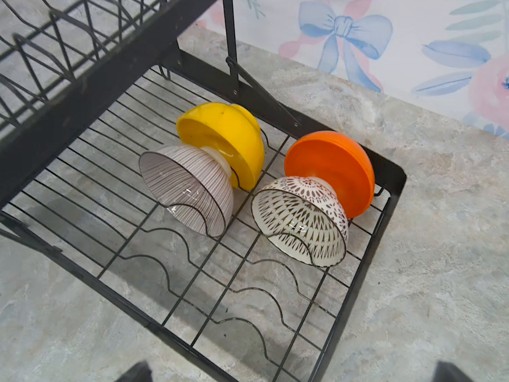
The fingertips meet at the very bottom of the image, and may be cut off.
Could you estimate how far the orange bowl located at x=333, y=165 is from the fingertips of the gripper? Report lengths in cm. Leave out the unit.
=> 26.5
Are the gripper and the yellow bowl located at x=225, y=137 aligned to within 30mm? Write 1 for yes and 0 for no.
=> 0
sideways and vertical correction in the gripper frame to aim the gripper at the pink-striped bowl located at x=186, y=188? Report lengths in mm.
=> left by 130 / down by 56
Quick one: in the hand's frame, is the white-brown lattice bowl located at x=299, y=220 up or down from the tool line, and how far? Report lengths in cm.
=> down by 8.8
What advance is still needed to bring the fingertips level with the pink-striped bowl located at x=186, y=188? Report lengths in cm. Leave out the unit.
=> 28.2
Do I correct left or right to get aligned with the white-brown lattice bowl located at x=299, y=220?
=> right
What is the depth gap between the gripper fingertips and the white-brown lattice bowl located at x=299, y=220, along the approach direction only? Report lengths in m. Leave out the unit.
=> 0.262
